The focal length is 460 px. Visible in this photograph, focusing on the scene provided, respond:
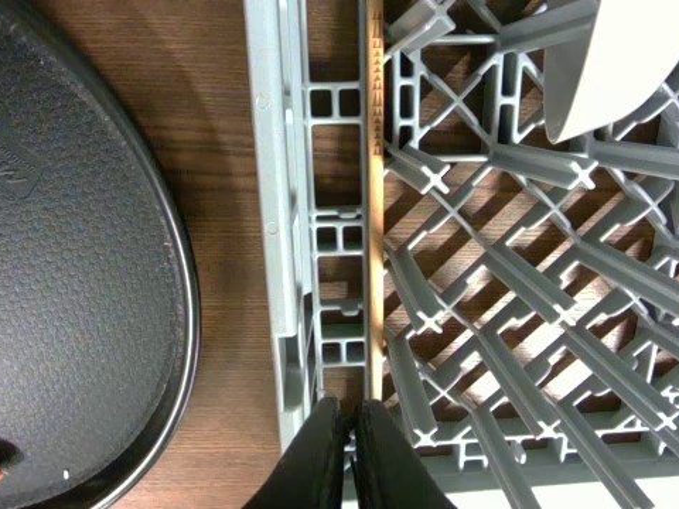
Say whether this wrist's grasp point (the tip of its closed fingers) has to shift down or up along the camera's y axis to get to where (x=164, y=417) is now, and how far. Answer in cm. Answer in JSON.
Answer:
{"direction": "down", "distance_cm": 6.4}

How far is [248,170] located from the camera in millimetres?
246

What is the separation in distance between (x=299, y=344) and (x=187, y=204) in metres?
0.116

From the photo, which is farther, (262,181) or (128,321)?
(128,321)

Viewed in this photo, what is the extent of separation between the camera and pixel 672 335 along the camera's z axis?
0.260 meters

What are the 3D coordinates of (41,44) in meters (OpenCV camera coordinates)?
(-0.143, -0.101, 0.221)

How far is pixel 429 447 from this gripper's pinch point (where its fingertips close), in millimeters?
243

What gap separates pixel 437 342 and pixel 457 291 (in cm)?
4.5

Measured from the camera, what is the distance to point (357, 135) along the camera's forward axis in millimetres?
240

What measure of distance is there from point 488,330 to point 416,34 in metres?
0.170

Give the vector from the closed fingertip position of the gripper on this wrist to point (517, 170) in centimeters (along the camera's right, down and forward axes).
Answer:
(8.2, -7.4, 12.0)

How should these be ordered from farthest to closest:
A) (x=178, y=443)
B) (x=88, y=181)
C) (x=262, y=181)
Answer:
(x=178, y=443) > (x=88, y=181) > (x=262, y=181)

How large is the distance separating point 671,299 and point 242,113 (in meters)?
0.215

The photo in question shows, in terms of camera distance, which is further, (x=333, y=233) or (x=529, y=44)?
(x=333, y=233)

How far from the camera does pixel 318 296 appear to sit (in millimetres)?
265

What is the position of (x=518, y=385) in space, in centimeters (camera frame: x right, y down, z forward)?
(8.8, 6.4, 22.3)

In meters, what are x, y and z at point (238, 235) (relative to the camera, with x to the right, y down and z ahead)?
(-0.056, -0.011, 0.257)

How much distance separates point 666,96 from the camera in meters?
0.224

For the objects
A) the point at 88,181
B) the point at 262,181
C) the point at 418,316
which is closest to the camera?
the point at 262,181

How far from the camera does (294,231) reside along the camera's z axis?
173 millimetres

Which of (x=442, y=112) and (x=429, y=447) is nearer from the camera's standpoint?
(x=442, y=112)

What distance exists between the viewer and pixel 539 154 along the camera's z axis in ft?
0.662

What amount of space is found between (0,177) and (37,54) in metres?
0.068

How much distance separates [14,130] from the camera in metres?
0.235

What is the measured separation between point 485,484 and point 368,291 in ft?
0.519

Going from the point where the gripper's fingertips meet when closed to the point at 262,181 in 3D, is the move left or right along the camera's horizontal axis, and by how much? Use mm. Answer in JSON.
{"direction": "left", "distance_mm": 27}

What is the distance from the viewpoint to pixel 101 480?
303 millimetres
